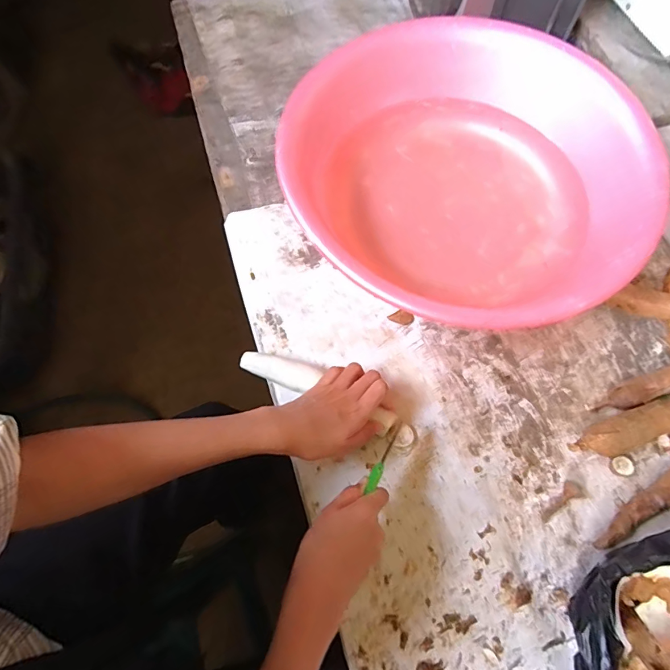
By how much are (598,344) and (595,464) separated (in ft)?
0.474

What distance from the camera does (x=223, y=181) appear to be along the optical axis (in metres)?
0.602

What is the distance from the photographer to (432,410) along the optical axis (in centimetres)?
47.1

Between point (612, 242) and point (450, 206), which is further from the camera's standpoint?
point (450, 206)

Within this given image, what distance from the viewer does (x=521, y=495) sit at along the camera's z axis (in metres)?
0.439

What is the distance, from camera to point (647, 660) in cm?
35.8

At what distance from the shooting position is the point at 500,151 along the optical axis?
0.591 metres

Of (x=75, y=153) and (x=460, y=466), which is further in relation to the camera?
(x=75, y=153)

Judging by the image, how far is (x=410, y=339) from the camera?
0.507 m

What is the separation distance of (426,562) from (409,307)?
0.254m

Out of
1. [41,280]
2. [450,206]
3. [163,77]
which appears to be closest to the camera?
[450,206]

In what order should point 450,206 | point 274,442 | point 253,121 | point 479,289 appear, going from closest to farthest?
point 274,442, point 479,289, point 450,206, point 253,121

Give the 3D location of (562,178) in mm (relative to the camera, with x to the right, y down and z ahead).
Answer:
(294, -200, 552)

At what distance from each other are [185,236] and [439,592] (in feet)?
3.880

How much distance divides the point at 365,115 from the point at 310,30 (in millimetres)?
254

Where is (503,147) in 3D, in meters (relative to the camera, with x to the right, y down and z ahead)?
(0.231, -0.256, 0.591)

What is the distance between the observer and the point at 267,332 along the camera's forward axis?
51.5 cm

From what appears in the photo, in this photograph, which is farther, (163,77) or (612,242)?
(163,77)

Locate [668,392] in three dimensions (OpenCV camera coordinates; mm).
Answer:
(368, 64, 459)

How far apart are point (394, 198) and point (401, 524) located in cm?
40.1

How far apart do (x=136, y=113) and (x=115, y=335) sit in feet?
2.106

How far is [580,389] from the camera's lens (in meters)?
0.485

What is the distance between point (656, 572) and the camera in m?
0.356
